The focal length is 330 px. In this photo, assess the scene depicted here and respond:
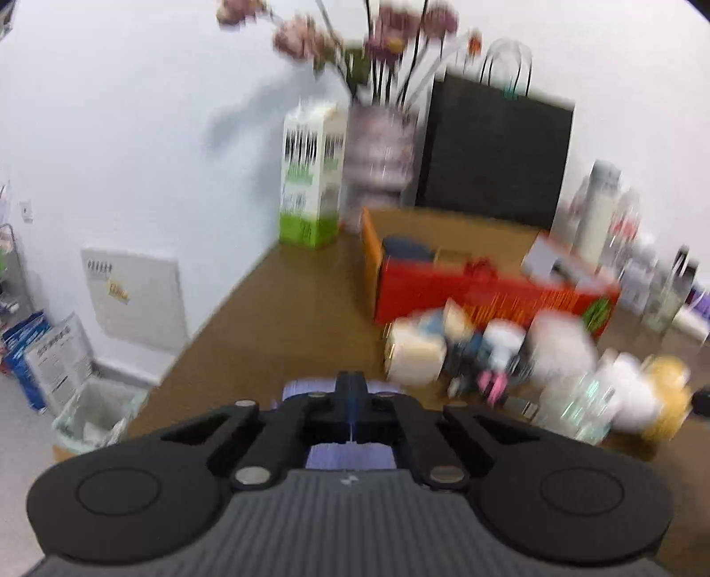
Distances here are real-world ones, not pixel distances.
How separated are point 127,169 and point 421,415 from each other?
923mm

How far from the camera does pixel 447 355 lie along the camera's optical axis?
0.261m

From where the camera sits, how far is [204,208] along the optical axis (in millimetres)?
714

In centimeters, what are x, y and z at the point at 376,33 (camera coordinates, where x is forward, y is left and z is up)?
(34.7, -3.4, 35.9)

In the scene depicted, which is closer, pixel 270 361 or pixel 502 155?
pixel 270 361

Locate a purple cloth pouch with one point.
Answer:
(351, 457)

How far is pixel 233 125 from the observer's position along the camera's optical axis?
2.025ft

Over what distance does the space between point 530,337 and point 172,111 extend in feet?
2.708

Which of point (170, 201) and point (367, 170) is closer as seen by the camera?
point (367, 170)

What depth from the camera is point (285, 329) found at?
0.312 m

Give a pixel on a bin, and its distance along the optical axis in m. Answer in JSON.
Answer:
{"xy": [96, 417], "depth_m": 0.673}

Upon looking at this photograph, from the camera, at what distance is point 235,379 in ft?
0.803

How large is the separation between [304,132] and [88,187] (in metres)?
0.762

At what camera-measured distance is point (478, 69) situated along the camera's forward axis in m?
0.500

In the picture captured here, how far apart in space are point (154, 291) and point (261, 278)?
0.629m

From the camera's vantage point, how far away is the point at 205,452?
63 mm

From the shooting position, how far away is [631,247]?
56.3 cm

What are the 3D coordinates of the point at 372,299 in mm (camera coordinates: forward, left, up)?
(344, -21, -3)

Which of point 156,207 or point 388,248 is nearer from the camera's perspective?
point 388,248
